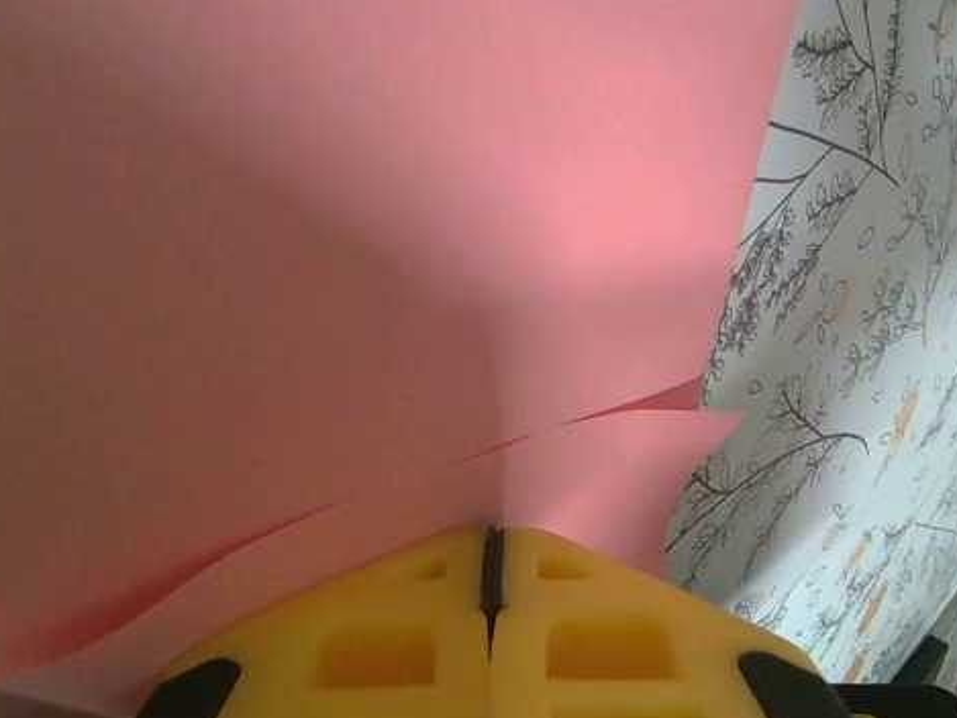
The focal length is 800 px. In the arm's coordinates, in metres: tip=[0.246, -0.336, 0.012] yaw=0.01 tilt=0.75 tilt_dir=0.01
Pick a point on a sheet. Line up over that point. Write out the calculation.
Sheet: pixel (923, 276)
Where the gripper would land: (477, 561)
Error right in the image ≈ 0.144 m
Error up in the image ≈ -0.011 m (measured parallel to the ground, though from here the point appears above the landing spot)
Image right, in the arm's axes = (cos(yaw), sin(yaw)) = (cos(0.01), sin(0.01)) = (1.000, 0.010)
Image up, in the arm's axes = (-sin(yaw), cos(yaw)) = (-0.010, 1.000)
Move = error right × image right + error up × image up = 0.144 × (1.000, 0.010) + (-0.011) × (-0.010, 1.000) = (0.144, -0.010) m
Goal = tip + move = (0.246, -0.336) + (0.144, -0.010) = (0.390, -0.346) m
Distance to move = √(0.144² + (-0.010)²) = 0.144 m
Lined up before moving (within 0.02 m)? 0.144 ≥ 0.02, so no
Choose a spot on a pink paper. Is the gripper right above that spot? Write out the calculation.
Pink paper: pixel (284, 141)
Where the gripper would land: (477, 561)
Error right in the image ≈ -0.018 m
Error up in the image ≈ 0.056 m
Image right, in the arm's axes = (cos(yaw), sin(yaw)) = (cos(0.01), sin(0.01)) = (1.000, 0.010)
Image up, in the arm's axes = (-sin(yaw), cos(yaw)) = (-0.010, 1.000)
Move = error right × image right + error up × image up = -0.018 × (1.000, 0.010) + 0.056 × (-0.010, 1.000) = (-0.019, 0.056) m
Goal = tip + move = (0.246, -0.336) + (-0.019, 0.056) = (0.227, -0.280) m
Distance to move = √((-0.019)² + 0.056²) = 0.059 m
Lined up (within 0.02 m)? 0.059 ≥ 0.02, so no
